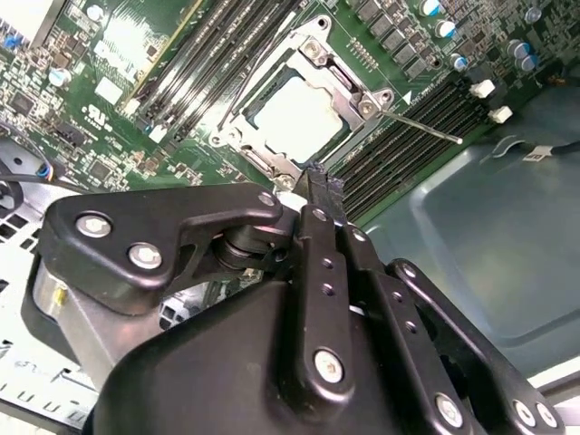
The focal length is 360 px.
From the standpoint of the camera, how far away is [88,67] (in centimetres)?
20.9

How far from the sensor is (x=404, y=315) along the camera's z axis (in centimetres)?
8.6

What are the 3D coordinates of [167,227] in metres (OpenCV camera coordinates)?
(-0.027, 0.003, 0.081)

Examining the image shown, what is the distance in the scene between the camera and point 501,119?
20.2 cm

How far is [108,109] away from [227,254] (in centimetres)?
16.9

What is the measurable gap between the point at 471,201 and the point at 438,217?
0.02 metres

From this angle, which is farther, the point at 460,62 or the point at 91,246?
the point at 460,62

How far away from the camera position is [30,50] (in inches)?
8.06

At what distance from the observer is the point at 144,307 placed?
0.229 ft

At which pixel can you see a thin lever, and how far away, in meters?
(421, 127), 0.217 meters

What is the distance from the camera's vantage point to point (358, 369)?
0.07m

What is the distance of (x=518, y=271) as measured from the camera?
0.16 metres

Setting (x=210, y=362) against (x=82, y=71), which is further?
(x=82, y=71)

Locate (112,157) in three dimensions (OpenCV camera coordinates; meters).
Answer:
(-0.118, -0.039, 0.241)

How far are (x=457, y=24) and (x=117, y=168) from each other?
22.7 cm

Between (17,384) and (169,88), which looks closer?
(169,88)

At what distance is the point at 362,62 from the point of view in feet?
0.67

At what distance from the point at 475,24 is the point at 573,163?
89 millimetres
